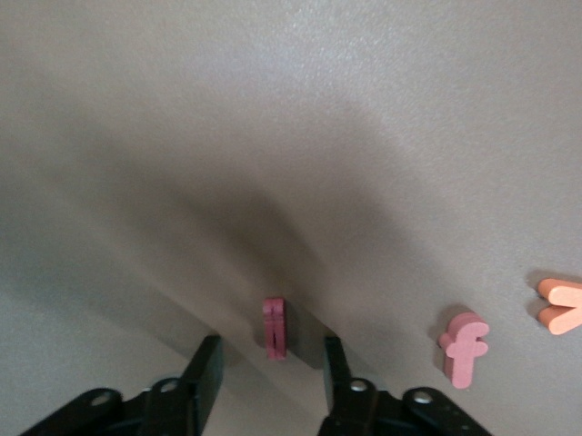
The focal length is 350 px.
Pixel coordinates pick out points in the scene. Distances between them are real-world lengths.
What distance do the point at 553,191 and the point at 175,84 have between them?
0.142 meters

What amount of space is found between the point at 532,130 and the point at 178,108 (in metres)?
0.125

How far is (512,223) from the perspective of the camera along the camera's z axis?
133 millimetres

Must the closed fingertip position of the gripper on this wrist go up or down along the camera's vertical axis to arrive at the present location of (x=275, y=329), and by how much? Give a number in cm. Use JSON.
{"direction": "up", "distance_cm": 1.9}

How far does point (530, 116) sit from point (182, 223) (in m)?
0.132

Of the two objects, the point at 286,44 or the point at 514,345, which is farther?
the point at 514,345

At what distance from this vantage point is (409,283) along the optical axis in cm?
14.2

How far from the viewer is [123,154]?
0.422 feet

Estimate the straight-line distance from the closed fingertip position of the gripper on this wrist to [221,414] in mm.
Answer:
37

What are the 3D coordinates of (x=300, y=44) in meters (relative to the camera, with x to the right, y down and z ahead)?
(0.002, -0.059, 0.116)

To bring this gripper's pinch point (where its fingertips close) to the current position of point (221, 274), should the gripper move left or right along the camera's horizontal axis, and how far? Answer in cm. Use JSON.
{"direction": "left", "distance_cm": 1.9}

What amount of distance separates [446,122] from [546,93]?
0.112 ft

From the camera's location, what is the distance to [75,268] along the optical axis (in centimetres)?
14.3

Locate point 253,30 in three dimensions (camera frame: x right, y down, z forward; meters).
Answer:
(-0.013, -0.063, 0.115)

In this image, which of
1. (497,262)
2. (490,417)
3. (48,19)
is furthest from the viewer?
(490,417)

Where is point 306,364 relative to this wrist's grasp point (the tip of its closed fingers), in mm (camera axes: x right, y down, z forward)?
(16, 1, -9)

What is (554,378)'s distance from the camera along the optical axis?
0.506ft

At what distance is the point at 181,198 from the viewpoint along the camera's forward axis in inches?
5.24

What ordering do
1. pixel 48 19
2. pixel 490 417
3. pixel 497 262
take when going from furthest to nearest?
pixel 490 417 → pixel 497 262 → pixel 48 19

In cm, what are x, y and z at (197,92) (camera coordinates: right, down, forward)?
(-3.3, -4.5, 12.1)

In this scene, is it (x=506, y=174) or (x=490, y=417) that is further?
(x=490, y=417)

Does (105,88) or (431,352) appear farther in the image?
(431,352)

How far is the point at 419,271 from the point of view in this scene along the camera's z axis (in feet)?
0.460

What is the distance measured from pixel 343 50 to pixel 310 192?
49mm

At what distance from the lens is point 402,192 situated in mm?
131

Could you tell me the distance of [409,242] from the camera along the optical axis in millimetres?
137

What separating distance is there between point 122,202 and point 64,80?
0.150ft
